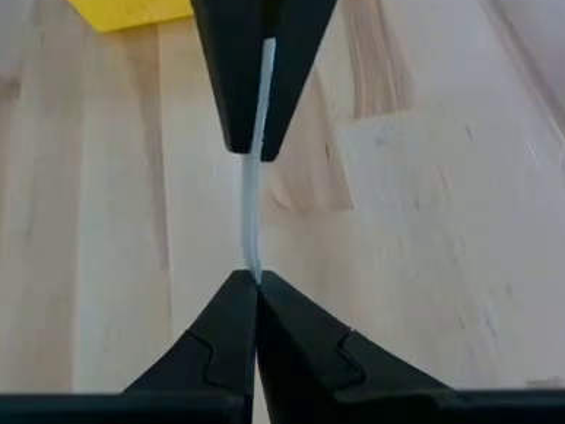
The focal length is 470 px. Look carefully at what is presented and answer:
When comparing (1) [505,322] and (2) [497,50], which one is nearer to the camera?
(1) [505,322]

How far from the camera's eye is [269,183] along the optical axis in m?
0.230

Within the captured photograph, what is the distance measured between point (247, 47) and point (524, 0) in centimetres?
23.3

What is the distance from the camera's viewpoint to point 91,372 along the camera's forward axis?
19.4 cm

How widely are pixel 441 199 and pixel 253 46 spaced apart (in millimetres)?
149

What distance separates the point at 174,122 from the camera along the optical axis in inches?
9.95

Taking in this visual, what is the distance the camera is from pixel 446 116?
0.238 meters

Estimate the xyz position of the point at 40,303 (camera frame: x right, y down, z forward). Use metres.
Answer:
(-0.113, 0.043, 0.210)

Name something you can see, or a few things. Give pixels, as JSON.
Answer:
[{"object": "small pale narrow strip", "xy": [256, 174]}]

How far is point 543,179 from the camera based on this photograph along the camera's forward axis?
0.219m

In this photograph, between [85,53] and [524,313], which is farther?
[85,53]

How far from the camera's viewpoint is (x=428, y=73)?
25.1 centimetres

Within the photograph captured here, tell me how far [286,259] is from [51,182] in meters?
0.133

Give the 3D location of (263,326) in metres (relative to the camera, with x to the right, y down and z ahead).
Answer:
(-0.004, 0.022, 0.090)

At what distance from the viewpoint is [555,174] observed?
219mm

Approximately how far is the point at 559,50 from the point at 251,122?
8.51 inches

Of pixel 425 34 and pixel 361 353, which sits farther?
pixel 425 34

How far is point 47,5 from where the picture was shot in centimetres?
31.2
